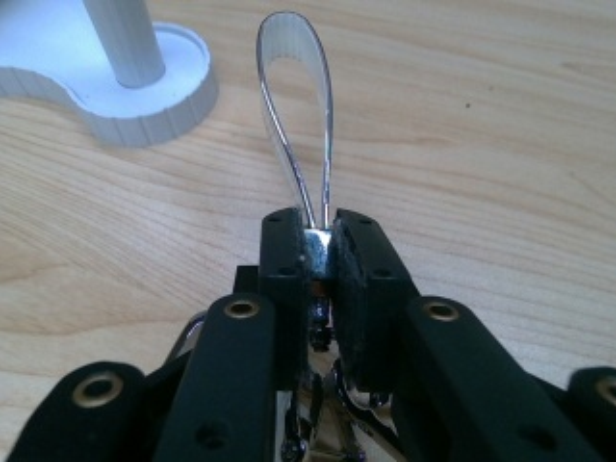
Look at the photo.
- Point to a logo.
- No logo in view, so I can't say.
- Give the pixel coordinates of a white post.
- column 124, row 37
